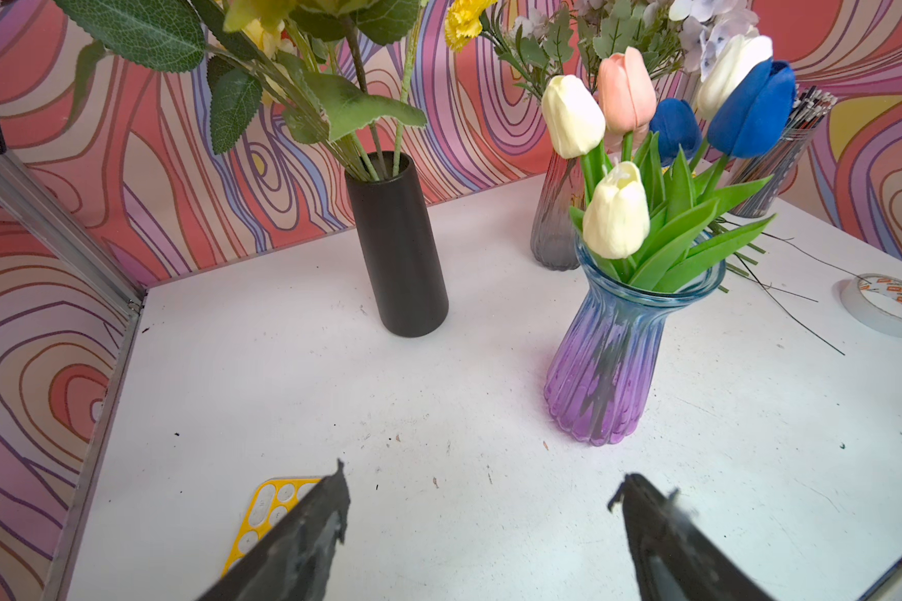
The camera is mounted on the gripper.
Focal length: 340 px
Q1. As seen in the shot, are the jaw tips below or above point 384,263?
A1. Below.

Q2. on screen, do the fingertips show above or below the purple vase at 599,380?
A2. Below.

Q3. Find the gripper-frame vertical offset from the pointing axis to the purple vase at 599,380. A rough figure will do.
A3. Down by 107 mm.

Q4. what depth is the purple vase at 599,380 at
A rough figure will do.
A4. Roughly 304 mm.

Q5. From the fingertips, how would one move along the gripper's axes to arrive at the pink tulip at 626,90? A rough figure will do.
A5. Right by 89 mm, up by 101 mm and forward by 178 mm.

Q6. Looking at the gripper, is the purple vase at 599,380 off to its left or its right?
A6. Right.

